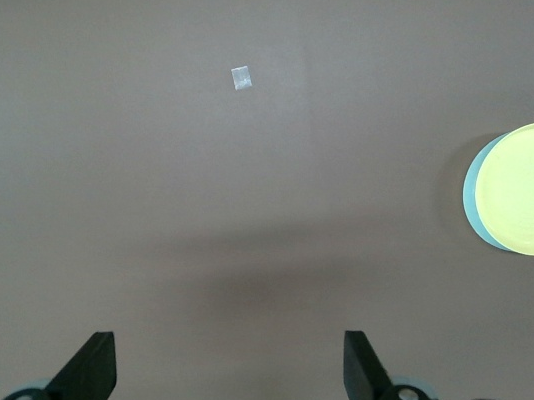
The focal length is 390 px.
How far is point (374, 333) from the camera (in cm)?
59.3
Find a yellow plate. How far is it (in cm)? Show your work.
Pixel: (523, 188)
Edges: (523, 127), (523, 253)
Span in the image = 253 - 127 = 126 px
True span ~ 17.7 cm
Distance from the camera = focal length * true span / span in the image = 390 * 17.7 / 126 = 54.8 cm
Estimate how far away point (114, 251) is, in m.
0.597
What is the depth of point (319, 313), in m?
0.592
